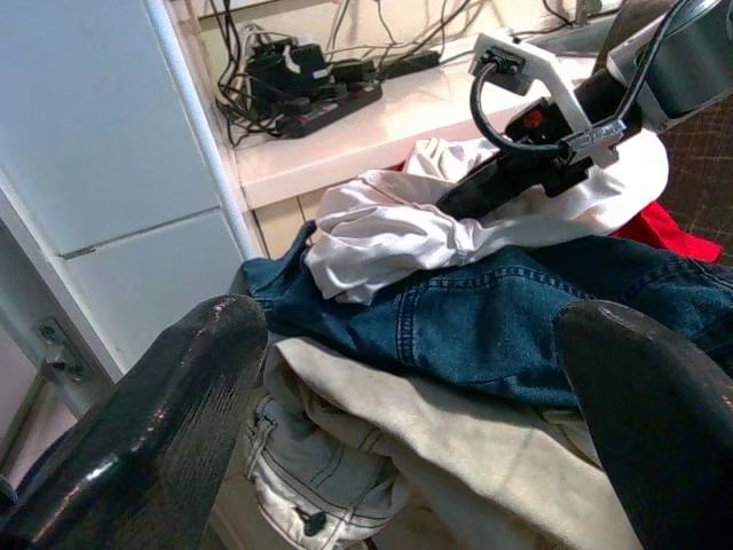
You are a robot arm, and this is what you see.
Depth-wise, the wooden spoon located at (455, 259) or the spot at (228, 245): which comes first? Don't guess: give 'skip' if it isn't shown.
skip
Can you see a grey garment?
yes
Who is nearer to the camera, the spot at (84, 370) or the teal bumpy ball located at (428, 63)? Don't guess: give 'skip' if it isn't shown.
skip
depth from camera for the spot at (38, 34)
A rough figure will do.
approximately 27 cm
